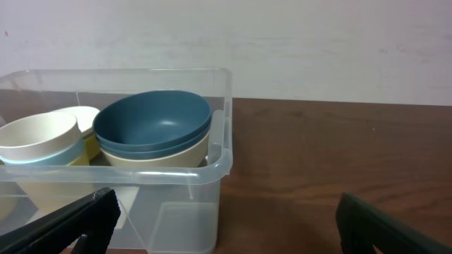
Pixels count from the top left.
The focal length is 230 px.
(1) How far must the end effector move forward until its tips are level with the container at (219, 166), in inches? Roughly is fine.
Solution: approximately 3 in
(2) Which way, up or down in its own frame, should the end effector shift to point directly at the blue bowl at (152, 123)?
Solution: down
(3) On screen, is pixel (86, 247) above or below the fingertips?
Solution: below
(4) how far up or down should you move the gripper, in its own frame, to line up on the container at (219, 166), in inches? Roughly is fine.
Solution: down 1 in
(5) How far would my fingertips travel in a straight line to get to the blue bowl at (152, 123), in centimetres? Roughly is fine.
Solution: approximately 33 cm
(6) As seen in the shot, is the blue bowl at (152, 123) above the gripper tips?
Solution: yes
